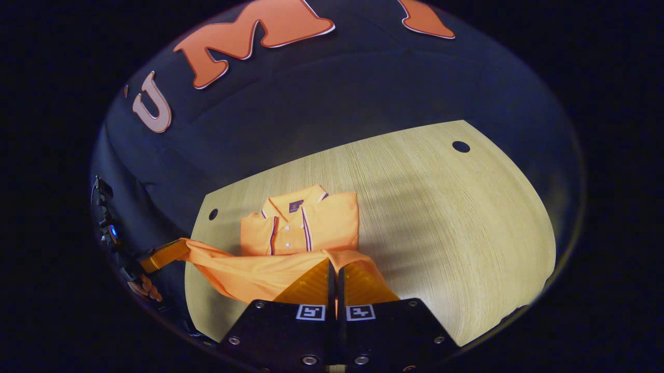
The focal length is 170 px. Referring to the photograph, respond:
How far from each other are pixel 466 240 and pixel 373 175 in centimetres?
25.2

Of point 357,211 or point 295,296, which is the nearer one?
point 295,296

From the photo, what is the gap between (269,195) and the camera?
432 mm

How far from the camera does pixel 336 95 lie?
33.1 cm

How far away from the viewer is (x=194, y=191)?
0.528 meters

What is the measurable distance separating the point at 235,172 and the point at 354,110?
0.458 m

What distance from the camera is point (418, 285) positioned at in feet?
0.620

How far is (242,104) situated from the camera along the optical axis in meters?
0.307

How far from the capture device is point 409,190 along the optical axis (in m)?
0.310

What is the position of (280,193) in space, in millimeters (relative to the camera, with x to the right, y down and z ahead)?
(-137, 8, 423)

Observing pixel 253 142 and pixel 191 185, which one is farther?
pixel 191 185

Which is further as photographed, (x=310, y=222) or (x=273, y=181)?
(x=273, y=181)

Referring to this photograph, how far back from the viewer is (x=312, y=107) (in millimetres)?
354

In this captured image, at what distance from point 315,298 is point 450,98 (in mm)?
581

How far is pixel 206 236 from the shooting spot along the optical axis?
1.305 ft

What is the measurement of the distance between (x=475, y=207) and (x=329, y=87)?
1.380 ft

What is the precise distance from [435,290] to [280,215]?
355 mm

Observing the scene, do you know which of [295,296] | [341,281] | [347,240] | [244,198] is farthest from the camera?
[244,198]

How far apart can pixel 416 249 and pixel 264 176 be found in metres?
0.474

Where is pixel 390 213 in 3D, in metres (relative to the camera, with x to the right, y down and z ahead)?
(0.107, 0.047, 0.291)

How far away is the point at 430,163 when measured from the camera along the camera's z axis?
337 millimetres

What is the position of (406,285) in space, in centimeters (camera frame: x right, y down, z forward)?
(11.2, 16.4, 19.6)

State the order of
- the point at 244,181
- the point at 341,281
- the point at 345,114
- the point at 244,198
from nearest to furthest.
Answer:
1. the point at 341,281
2. the point at 345,114
3. the point at 244,198
4. the point at 244,181
